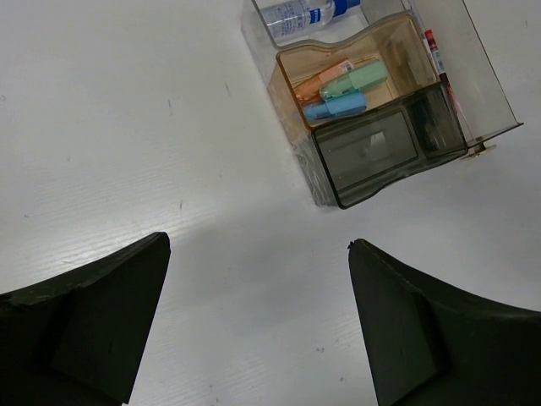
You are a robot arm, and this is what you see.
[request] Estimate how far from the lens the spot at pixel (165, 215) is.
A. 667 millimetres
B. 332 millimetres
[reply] B
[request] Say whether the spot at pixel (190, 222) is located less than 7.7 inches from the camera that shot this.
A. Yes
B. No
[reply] B
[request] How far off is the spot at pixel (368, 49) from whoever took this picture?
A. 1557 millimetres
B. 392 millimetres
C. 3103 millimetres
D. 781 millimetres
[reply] B
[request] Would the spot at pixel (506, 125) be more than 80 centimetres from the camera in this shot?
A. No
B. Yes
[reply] A
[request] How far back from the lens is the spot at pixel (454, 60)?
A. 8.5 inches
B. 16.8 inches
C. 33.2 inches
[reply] B
